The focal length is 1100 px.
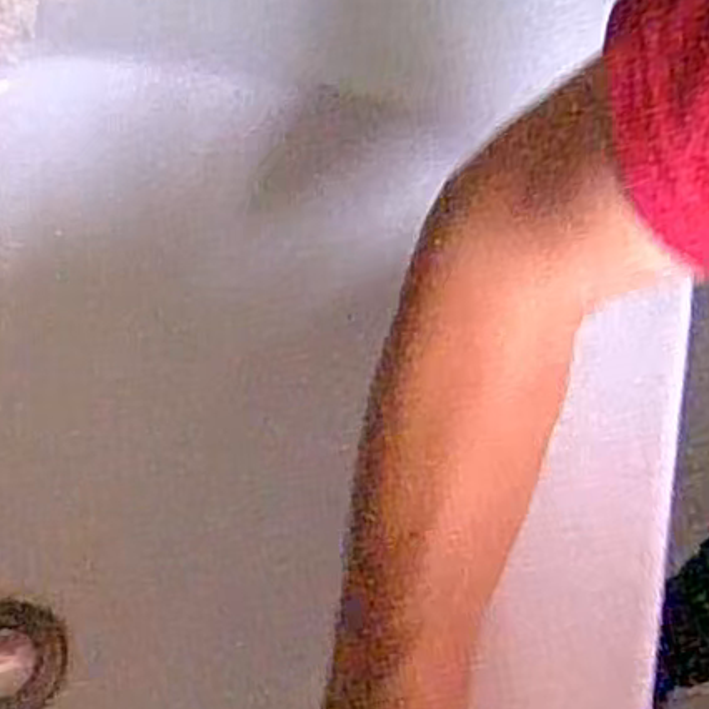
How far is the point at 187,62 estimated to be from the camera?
51.8 cm

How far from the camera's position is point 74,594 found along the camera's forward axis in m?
0.53

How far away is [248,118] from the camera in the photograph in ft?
1.72

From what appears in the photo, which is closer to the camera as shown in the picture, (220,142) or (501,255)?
(501,255)

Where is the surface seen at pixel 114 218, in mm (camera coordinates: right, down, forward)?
(-117, -66, 529)

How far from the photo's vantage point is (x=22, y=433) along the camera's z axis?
0.53 metres

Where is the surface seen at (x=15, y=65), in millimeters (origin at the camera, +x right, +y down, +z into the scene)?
(-156, -134, 501)

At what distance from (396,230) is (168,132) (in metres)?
0.12

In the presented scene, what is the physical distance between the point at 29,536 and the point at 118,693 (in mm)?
88

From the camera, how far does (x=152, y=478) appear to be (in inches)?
21.45

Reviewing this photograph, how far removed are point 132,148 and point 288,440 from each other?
16.2 cm

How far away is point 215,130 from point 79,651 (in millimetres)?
260

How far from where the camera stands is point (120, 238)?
20.92 inches

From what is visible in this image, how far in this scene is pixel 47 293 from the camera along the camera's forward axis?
1.731 ft

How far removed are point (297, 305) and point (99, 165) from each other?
0.386ft

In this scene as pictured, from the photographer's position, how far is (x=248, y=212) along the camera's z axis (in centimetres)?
53.8

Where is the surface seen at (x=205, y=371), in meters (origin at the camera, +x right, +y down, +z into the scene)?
(-0.075, 0.009, 0.549)

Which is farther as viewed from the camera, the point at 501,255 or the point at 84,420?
the point at 84,420

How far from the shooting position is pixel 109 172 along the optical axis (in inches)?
20.64

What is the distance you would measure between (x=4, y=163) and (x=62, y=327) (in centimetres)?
8.2

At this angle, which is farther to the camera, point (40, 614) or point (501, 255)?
point (40, 614)
